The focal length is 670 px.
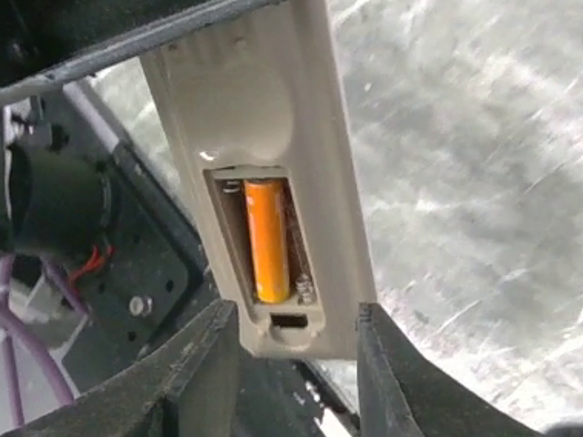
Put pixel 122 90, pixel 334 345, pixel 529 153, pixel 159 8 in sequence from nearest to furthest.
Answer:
pixel 159 8, pixel 334 345, pixel 529 153, pixel 122 90

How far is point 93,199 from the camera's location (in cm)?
39.8

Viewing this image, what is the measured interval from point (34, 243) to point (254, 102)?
0.848ft

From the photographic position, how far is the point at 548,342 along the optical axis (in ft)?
0.877

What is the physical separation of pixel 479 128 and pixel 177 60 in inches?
6.96

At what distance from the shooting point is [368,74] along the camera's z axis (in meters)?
0.335

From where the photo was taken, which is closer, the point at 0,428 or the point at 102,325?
the point at 102,325

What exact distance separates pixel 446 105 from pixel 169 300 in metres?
0.184

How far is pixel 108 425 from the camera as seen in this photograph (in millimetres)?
78

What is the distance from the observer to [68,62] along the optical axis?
0.145m

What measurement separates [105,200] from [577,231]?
0.266m

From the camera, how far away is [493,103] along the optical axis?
0.971 ft

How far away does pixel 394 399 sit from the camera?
87 millimetres

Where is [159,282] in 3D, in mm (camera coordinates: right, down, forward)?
(-75, 36, 383)

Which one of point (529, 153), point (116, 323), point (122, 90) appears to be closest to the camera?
point (529, 153)

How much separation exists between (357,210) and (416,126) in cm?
14.6

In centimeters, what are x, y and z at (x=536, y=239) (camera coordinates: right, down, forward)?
(10.3, 0.9, 27.6)

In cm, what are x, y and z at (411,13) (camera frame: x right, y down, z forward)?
(5.9, -10.1, 32.7)

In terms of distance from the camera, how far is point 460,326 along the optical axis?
0.290 metres

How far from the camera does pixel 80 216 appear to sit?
392 millimetres

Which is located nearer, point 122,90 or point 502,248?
point 502,248

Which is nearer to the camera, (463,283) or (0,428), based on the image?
(463,283)
